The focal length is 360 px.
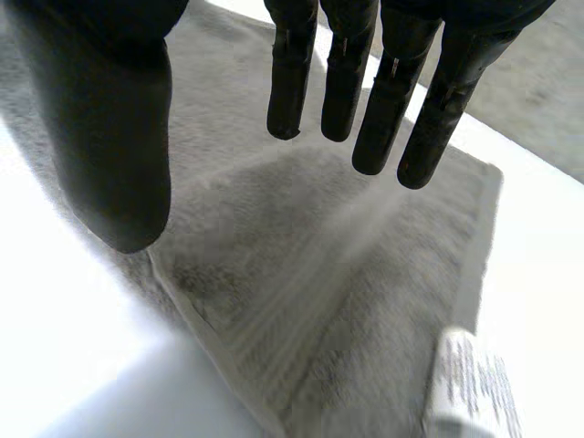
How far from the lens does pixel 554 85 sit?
1.793 ft

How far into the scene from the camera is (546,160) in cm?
57.8

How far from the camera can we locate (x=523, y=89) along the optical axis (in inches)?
22.58

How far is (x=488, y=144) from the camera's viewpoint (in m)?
0.533

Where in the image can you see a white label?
(470, 384)

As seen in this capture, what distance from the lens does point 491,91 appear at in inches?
23.69

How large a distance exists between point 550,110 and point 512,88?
0.068 meters

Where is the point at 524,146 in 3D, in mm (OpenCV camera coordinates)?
(391, -116, 592)

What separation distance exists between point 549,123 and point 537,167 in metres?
0.092

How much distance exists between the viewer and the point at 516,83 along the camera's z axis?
0.577 meters

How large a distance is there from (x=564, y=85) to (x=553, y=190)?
0.638 ft

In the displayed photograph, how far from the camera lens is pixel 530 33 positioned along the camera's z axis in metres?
0.547

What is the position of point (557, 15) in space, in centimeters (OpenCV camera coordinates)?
(39.2, -29.4, 52.2)

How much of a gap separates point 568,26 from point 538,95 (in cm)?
9.7

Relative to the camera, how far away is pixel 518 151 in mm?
565
